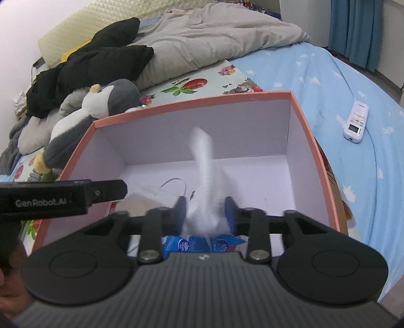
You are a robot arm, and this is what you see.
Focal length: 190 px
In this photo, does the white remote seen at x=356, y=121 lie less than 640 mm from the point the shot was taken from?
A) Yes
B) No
A) Yes
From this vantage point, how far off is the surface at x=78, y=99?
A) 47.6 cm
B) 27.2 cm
A) 47.6 cm
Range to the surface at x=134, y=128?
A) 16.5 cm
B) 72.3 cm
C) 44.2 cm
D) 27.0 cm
D) 27.0 cm
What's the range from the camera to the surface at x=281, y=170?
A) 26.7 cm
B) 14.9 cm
A) 26.7 cm
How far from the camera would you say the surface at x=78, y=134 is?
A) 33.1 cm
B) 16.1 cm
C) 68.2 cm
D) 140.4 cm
A) 33.1 cm
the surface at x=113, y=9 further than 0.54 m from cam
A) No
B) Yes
B) Yes
